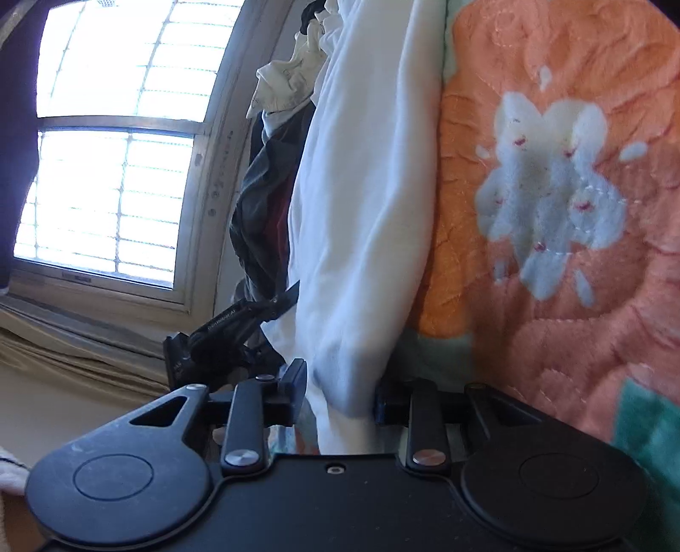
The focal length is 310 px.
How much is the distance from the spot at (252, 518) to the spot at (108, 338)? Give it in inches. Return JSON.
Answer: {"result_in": 58.1}
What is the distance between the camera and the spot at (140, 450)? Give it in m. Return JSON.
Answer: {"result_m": 0.050}
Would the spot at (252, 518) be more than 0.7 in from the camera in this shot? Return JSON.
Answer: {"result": true}
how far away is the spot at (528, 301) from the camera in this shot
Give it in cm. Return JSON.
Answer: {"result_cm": 7.9}
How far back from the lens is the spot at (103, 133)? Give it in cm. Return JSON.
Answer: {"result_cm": 98.5}
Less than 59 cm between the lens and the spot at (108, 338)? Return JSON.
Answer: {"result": false}
